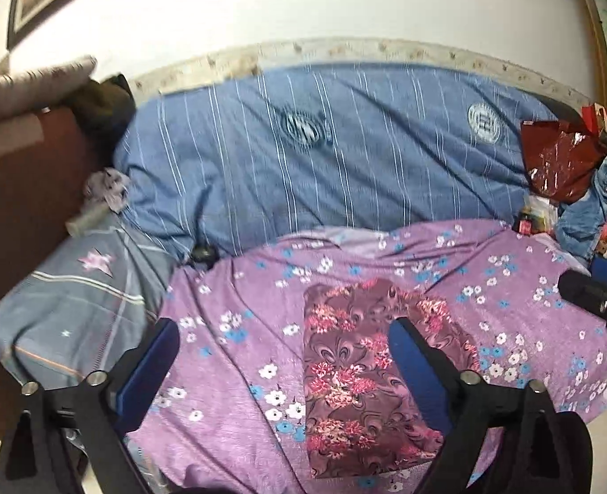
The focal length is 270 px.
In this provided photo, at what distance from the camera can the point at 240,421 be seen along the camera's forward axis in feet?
0.969

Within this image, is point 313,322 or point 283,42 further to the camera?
point 283,42

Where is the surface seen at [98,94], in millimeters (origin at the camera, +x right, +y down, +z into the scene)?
(-561, -428, 514)

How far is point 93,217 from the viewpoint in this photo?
555 millimetres

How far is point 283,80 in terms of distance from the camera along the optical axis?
1.845 ft

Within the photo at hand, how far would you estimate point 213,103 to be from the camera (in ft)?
1.833

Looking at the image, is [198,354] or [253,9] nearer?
[198,354]

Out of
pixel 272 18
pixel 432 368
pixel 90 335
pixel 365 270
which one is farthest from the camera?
pixel 272 18

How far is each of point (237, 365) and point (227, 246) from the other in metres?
0.305

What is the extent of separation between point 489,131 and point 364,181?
1.378ft

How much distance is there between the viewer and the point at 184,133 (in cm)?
56.6

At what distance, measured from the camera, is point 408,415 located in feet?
0.943

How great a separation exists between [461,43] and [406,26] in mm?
238

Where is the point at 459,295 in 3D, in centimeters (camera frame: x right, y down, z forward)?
(30.6, 9.5, 46.8)

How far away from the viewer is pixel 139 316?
44.1 cm

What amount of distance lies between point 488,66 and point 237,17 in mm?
954

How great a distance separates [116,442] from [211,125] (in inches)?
25.21

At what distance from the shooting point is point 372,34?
69.1 cm

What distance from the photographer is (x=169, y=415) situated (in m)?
0.296

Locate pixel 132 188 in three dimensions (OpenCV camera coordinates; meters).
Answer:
(-0.421, -0.146, 0.575)

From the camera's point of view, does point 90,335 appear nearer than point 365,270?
Yes

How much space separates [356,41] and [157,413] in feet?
3.502

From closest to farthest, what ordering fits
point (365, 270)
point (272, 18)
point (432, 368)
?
point (432, 368), point (365, 270), point (272, 18)
